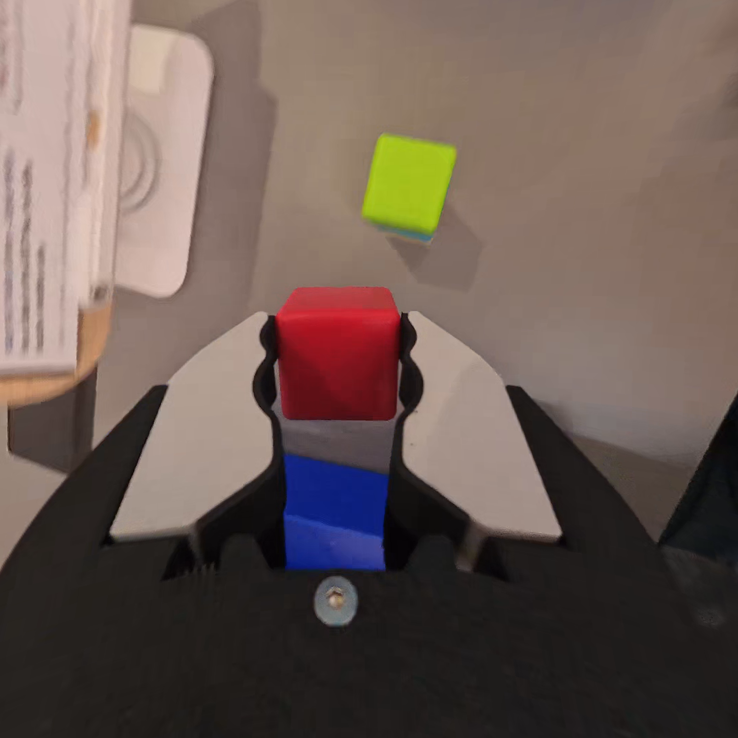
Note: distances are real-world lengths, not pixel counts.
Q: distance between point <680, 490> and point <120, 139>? 495 millimeters
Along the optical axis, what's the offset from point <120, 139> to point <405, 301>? 132 millimeters
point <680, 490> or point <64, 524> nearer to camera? point <64, 524>
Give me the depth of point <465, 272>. 316 millimeters
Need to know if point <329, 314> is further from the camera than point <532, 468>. yes
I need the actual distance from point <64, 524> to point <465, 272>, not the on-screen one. 308 millimeters
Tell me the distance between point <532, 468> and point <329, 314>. 72 millimeters
